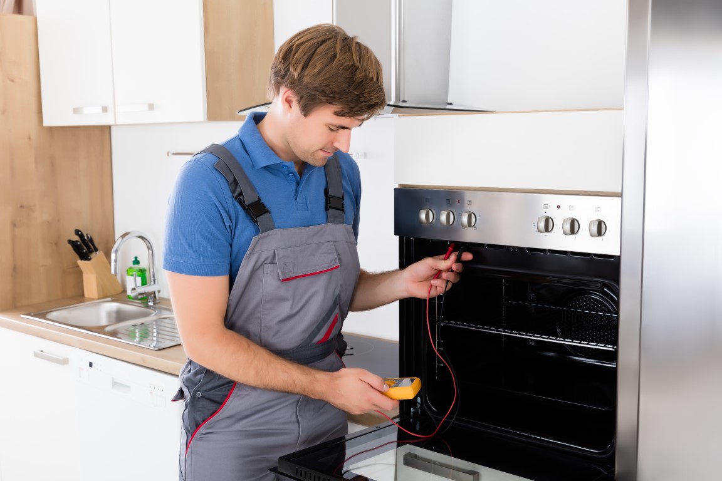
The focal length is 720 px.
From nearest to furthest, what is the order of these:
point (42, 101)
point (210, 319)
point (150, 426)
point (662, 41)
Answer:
point (662, 41) < point (210, 319) < point (150, 426) < point (42, 101)

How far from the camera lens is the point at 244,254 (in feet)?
4.35

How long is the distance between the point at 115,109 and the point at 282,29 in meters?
0.67

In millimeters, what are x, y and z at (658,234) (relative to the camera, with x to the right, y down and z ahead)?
(411, -8, 1003)

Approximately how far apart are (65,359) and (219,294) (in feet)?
3.96

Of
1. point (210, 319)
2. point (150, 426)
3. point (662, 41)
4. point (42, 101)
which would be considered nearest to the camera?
point (662, 41)

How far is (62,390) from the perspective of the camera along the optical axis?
7.56ft

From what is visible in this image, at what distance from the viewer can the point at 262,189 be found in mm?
1347

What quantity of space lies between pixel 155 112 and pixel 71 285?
3.40 feet

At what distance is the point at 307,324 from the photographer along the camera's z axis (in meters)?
1.39

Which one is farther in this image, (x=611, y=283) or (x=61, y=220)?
(x=61, y=220)

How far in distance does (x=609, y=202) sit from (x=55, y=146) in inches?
89.4

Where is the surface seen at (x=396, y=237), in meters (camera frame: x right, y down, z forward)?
(0.11, -0.01, 2.17)

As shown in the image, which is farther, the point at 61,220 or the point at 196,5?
the point at 61,220

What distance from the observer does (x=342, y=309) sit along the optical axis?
1.50 metres

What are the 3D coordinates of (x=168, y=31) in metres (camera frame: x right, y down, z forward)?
(-0.56, -0.61, 2.11)

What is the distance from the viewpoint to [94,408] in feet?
7.20

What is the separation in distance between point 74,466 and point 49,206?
995 mm

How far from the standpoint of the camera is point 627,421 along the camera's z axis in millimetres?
1055

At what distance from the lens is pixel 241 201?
1.29 metres

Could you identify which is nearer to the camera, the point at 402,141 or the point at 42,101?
the point at 402,141

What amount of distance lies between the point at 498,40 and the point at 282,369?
91cm

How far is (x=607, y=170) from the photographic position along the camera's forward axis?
112cm
